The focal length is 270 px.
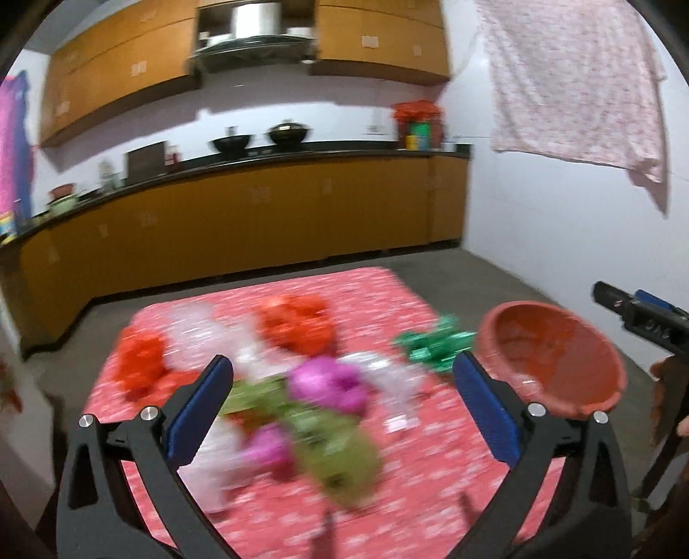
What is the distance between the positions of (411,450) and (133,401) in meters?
0.333

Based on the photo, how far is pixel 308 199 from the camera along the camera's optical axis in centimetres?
156.7

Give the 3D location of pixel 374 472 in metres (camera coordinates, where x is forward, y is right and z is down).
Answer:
(0.156, 0.022, 0.141)

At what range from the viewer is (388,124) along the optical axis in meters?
1.980

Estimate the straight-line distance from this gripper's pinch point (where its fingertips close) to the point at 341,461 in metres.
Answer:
0.099

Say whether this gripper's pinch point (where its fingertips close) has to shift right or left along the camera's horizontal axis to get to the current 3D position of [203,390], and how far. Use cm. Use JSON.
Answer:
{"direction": "left", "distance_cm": 4.9}

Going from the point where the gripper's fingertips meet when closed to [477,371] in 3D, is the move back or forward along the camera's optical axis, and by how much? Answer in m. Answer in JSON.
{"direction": "back", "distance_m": 0.044}

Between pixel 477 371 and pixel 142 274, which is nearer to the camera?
pixel 477 371

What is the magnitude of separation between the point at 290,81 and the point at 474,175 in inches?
63.22

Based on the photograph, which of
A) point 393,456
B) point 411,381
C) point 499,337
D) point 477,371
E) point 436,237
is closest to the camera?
point 477,371

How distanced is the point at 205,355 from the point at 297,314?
12.6cm

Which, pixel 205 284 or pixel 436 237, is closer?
pixel 205 284

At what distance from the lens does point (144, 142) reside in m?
1.463

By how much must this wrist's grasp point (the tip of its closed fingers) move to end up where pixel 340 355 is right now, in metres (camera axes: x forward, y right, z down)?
(0.200, -0.004, 0.063)

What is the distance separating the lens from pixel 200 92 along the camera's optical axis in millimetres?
1450

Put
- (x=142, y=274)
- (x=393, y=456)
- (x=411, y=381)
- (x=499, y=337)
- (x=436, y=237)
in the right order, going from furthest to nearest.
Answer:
(x=436, y=237) → (x=142, y=274) → (x=499, y=337) → (x=411, y=381) → (x=393, y=456)

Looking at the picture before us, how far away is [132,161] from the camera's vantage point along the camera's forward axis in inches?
56.76

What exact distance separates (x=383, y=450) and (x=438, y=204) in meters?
1.881

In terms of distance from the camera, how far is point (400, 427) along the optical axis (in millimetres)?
228

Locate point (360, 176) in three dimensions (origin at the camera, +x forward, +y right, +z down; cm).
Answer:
(159.1, 10.2, -65.1)

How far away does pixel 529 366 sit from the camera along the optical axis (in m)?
0.426

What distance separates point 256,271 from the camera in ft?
5.730

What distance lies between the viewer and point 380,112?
6.293 feet

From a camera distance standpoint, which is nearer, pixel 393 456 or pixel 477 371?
pixel 477 371

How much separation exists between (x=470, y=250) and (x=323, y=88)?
69.65 inches

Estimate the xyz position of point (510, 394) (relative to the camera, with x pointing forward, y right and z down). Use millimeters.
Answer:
(70, 56, 39)

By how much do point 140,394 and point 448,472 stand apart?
35.2 centimetres
